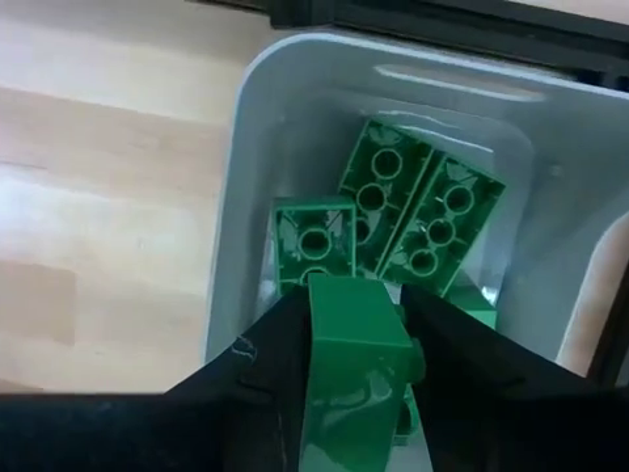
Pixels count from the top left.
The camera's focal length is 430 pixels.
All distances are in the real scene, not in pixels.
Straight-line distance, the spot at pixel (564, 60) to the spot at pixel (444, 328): 0.162 meters.
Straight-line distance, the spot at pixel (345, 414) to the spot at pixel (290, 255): 0.087 meters.
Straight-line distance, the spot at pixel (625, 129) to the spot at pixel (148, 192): 0.204 meters.
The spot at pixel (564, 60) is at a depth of 0.181 meters.
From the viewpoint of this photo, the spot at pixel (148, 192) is 0.218 meters away.
